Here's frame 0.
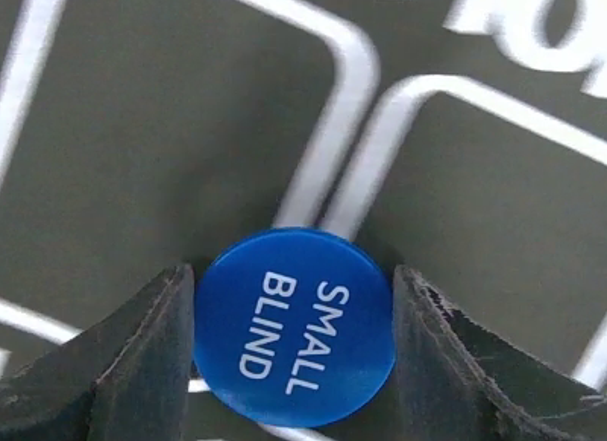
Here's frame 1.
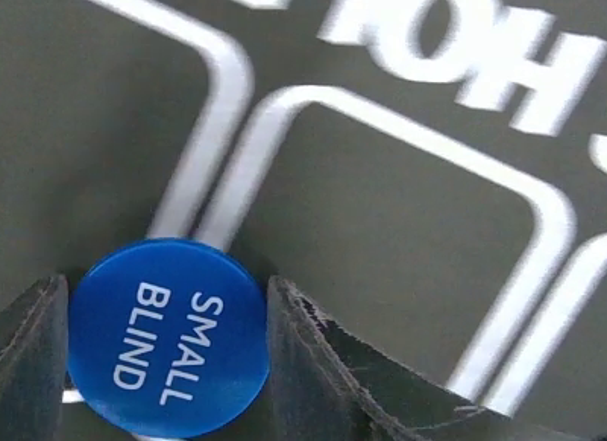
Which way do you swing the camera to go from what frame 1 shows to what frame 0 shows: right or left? Left
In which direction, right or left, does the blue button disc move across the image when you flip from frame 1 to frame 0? Right
